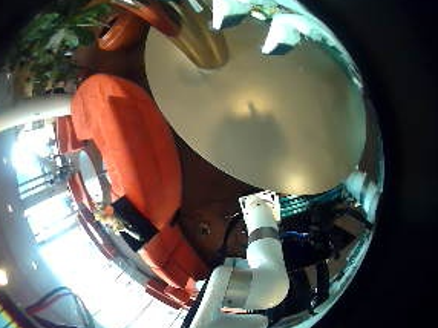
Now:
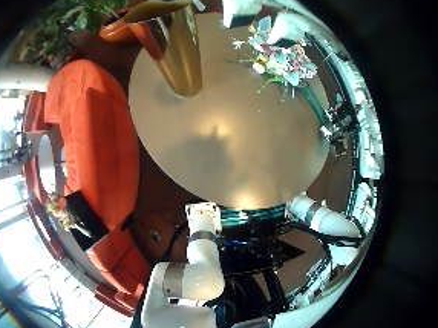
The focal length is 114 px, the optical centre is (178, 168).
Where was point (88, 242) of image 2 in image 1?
[138, 244]
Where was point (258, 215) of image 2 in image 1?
[317, 199]
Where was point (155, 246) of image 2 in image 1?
[205, 238]
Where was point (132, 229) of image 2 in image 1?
[181, 224]
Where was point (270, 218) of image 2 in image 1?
[329, 201]
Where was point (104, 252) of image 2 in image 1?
[155, 250]
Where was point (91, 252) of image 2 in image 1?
[141, 251]
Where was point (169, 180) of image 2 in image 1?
[212, 170]
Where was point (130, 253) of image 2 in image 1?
[180, 248]
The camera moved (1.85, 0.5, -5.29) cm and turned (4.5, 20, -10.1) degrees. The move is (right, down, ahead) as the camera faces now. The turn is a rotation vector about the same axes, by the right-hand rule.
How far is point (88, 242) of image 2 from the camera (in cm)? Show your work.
In image 1: (138, 244)
Lens distortion: too large to triangulate
Depth ≈ 58.4 cm
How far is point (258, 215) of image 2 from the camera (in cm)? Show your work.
In image 1: (317, 199)
Lens distortion: too large to triangulate
Depth ≈ 41.5 cm
